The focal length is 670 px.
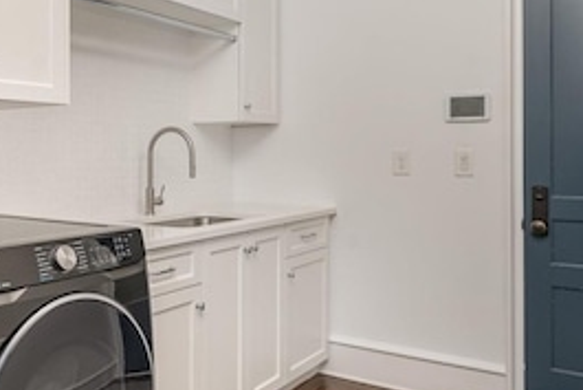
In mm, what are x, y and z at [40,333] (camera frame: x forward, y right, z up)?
(1503, -590, -327)

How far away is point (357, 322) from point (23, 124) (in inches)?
78.7

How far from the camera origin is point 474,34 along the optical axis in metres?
3.23

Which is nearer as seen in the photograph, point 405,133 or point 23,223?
point 23,223

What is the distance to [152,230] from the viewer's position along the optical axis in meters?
2.37

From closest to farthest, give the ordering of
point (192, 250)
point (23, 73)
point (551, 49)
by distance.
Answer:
point (23, 73) → point (192, 250) → point (551, 49)

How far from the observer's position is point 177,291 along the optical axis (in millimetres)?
2317

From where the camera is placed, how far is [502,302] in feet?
10.7

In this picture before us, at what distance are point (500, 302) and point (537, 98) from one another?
36.2 inches

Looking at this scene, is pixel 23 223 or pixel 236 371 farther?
pixel 236 371

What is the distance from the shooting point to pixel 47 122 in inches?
95.6

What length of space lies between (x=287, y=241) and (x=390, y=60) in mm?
1046

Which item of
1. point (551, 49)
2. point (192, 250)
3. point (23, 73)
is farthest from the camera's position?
point (551, 49)

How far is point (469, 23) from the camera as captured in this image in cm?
323

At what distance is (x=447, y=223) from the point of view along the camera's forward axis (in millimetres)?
3326

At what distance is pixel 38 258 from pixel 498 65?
2359 mm

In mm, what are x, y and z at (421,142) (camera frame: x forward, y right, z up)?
(3345, 588, 260)

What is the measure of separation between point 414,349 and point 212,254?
1.35 metres

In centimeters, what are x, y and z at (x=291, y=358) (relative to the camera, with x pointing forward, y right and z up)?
(318, -2, -74)

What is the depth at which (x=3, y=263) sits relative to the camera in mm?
1431

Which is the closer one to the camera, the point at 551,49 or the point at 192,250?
the point at 192,250

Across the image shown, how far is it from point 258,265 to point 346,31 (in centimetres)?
135

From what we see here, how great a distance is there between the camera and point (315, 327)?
344cm
